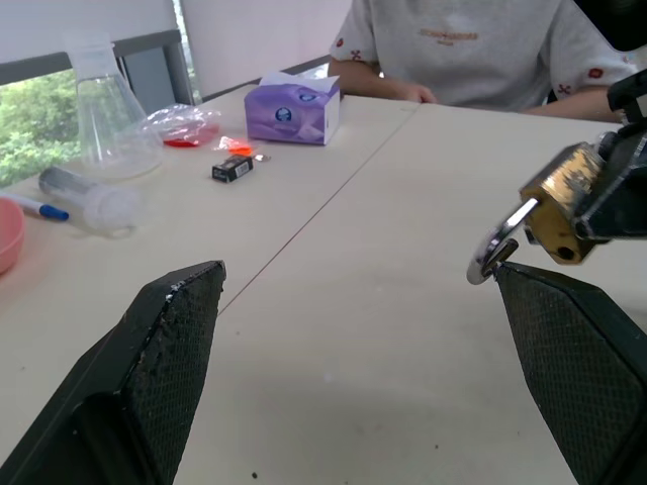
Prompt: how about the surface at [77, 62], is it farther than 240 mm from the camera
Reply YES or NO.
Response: YES.

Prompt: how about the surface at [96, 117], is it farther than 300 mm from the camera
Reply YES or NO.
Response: YES.

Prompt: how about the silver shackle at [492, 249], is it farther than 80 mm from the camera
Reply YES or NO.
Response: YES.

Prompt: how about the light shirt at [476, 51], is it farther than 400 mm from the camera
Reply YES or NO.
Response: YES.

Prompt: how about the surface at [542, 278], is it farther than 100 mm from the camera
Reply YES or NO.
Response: NO.

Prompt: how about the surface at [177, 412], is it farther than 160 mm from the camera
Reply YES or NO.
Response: NO.

